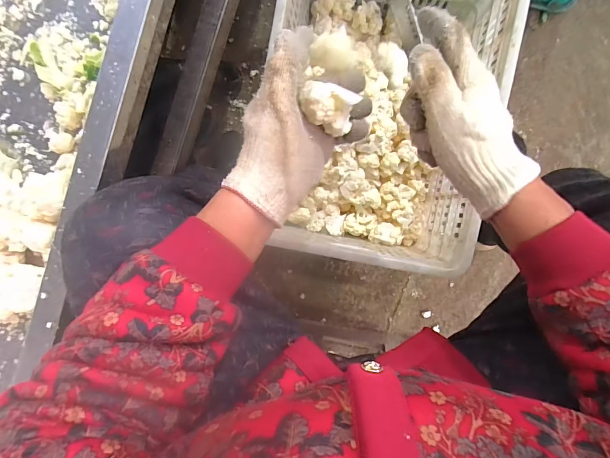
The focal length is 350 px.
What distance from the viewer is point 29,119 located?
44.0 centimetres

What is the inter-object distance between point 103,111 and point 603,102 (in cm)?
94.1

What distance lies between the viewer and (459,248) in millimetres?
531

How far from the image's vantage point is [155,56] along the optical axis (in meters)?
0.448

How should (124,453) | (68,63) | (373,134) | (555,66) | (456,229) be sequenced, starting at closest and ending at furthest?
(124,453), (68,63), (456,229), (373,134), (555,66)

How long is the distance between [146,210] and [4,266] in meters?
0.235

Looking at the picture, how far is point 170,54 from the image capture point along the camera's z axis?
784 mm

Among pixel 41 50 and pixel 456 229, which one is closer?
pixel 41 50

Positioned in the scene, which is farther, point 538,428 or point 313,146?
point 313,146

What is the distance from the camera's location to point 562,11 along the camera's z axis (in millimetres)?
737

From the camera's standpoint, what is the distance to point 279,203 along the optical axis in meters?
0.298

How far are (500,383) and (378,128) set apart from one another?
44.5 cm

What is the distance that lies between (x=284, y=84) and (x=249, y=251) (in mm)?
141

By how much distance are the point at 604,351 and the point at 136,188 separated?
40.9 cm

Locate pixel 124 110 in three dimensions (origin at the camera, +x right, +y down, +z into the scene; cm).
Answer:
(-18.9, -12.5, 36.6)

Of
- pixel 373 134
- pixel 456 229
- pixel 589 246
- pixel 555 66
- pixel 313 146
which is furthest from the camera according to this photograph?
pixel 555 66

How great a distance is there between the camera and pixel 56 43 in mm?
427

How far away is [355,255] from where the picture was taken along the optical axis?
1.731 ft

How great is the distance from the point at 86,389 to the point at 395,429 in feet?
0.667

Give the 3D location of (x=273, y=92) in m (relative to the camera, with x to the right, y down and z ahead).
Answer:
(-0.025, -0.108, 0.275)

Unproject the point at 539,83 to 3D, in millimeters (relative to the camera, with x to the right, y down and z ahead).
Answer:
(496, -309, 737)

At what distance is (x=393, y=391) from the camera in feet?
0.684

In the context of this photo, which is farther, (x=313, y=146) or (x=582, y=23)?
(x=582, y=23)
